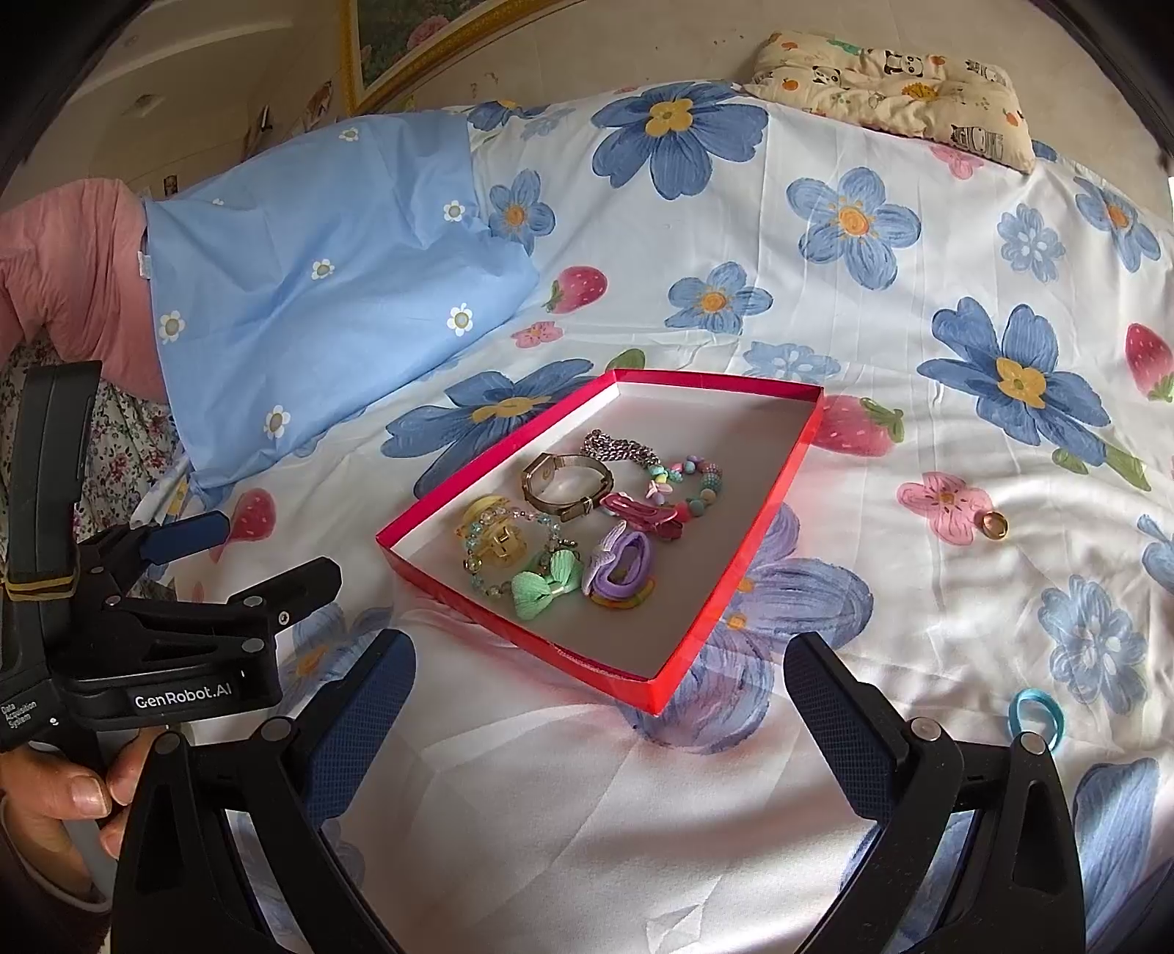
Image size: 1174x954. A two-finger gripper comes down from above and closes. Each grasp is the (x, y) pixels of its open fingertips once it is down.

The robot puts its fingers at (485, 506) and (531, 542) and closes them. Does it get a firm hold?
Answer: Yes

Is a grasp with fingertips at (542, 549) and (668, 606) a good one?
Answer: Yes

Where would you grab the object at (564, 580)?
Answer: [[526, 553], [662, 586]]

